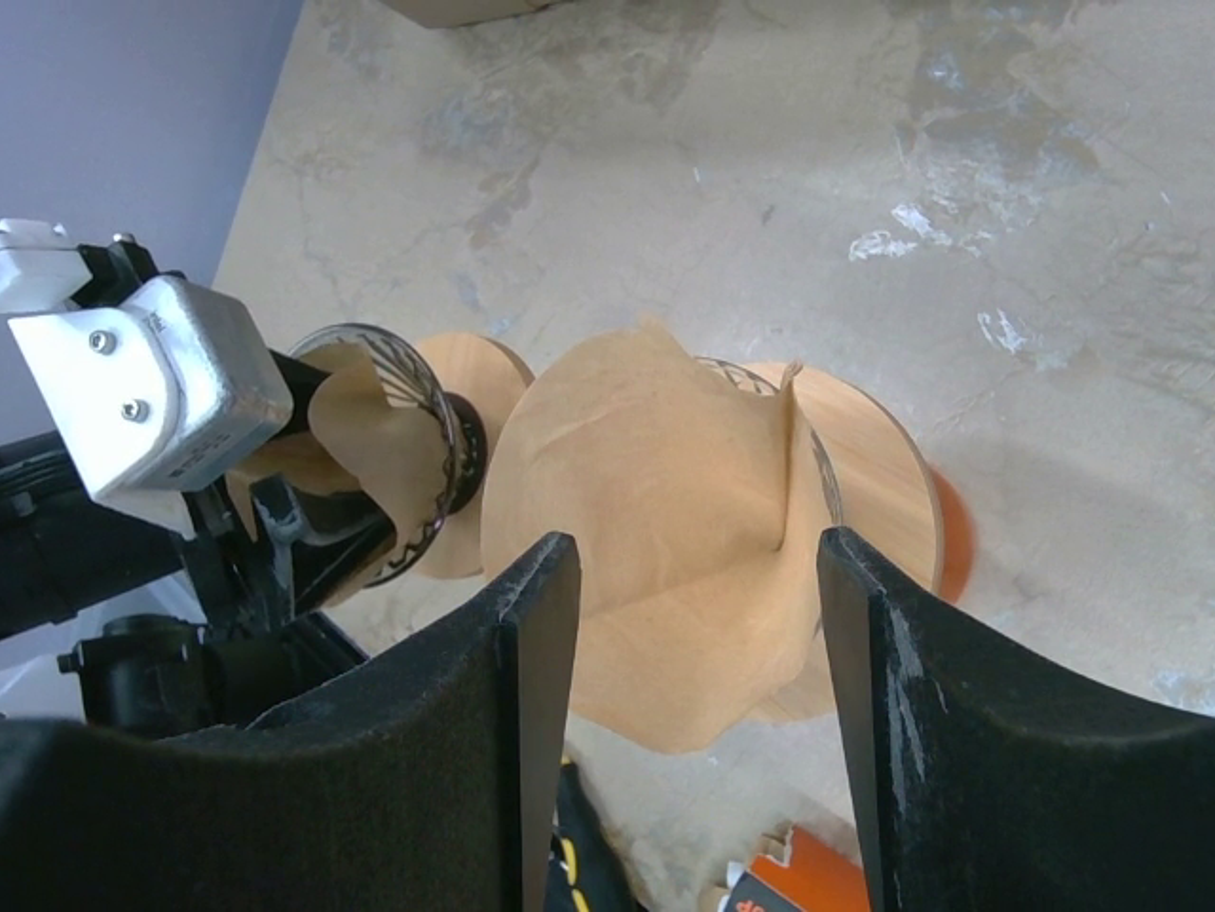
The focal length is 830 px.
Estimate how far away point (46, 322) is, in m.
0.198
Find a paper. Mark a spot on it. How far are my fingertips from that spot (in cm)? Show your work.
Where the fingertips would meet: pixel (685, 615), depth: about 14.8 cm
Paper: pixel (654, 460), depth: about 20.4 cm
Ahead = object depth - fingertip depth = 20.4 - 14.8 = 5.6 cm
Right of the fingertips: about -0.8 cm
Down from the fingertips: about -2.8 cm
Straight-line distance = sqrt(ahead^2 + right^2 + down^2) = sqrt(5.6^2 + (-0.8)^2 + (-2.8)^2) = 6.3 cm
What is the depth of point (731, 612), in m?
0.194
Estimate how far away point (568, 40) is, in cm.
51.4
